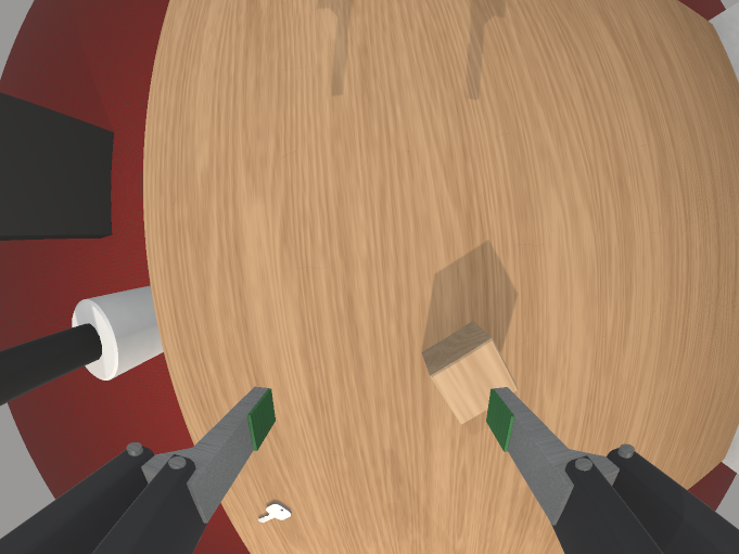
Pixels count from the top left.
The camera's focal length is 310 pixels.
Which is the more faraway one, pixel <251, 342> or the cube @ <468, 371>?

pixel <251, 342>

Which is the more faraway one, pixel <243, 112> or the key @ <276, 512>?

key @ <276, 512>

What's the camera depth reading for pixel <406, 406>? Answer in inches. Leave out the unit.

9.2

Could you estimate how far pixel <314, 507> is from the camera? Answer in inches. Leave out the unit.

9.9

How far does the camera sit from pixel <435, 390>? Answer in inches. Leave out the unit.

9.1

